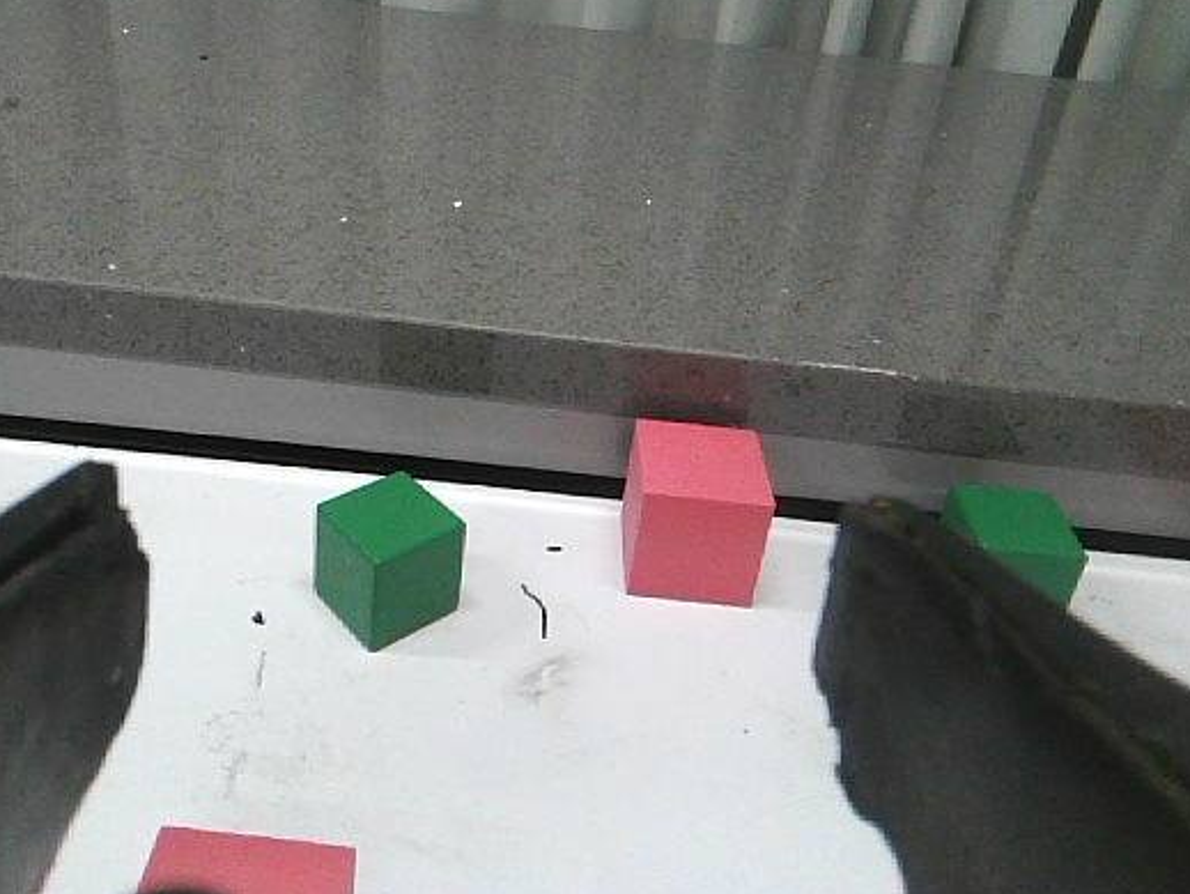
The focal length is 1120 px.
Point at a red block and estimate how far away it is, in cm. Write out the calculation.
Pixel: (697, 499)
Edge pixels: (689, 597), (708, 426)
Size in pixels = √((708 - 689)² + (597 - 426)²) = 172 px
Actual size ≈ 8.2 cm
Distance = focal length × actual size / size in pixels = 1120 × 8.2 / 172 = 53.4 cm
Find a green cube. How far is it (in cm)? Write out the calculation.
Pixel: (391, 545)
Edge pixels: (317, 592), (461, 520)
Size in pixels = √((461 - 317)² + (592 - 520)²) = 161 px
Actual size ≈ 7.5 cm
Distance = focal length × actual size / size in pixels = 1120 × 7.5 / 161 = 52.2 cm
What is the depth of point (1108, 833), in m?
0.07
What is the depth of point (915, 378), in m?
0.55
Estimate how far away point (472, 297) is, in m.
0.58
